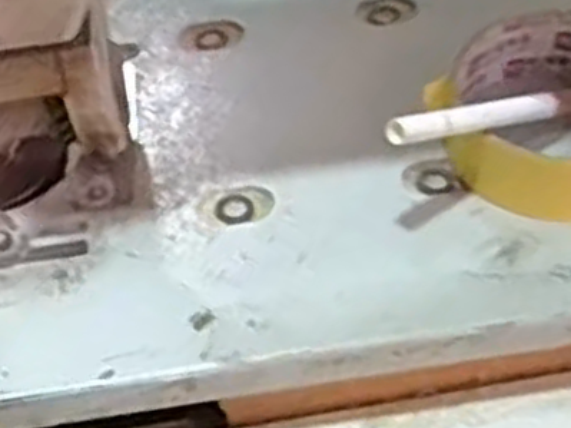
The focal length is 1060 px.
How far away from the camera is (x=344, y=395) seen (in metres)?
0.39

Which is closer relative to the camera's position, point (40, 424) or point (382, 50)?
point (40, 424)

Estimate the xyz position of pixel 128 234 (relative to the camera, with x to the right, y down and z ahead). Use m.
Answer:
(-0.057, 0.007, 0.385)

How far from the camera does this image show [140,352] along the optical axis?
348 mm

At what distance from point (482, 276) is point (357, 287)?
0.142 feet

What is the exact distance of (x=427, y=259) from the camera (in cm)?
36.8

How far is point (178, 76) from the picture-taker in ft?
1.45

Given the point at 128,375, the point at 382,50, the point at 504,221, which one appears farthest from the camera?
the point at 382,50

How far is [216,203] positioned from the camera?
0.39m

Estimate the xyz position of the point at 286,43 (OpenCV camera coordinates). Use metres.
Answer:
(0.001, -0.073, 0.455)

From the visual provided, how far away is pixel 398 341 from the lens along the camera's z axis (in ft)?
1.14

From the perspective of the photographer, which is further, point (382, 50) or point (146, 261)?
point (382, 50)

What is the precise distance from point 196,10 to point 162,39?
24 millimetres

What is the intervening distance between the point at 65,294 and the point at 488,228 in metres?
0.15

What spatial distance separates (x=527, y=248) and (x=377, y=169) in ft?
0.22

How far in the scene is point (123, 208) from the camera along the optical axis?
0.39 metres

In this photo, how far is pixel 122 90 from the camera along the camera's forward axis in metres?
0.42

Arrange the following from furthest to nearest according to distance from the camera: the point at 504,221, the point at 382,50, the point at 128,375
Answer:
the point at 382,50
the point at 504,221
the point at 128,375

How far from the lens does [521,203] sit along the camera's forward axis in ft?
1.25

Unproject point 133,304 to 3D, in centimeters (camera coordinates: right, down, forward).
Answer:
(-5.2, 3.1, 36.3)

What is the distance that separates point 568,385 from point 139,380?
162 millimetres

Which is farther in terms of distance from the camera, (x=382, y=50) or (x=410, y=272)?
(x=382, y=50)
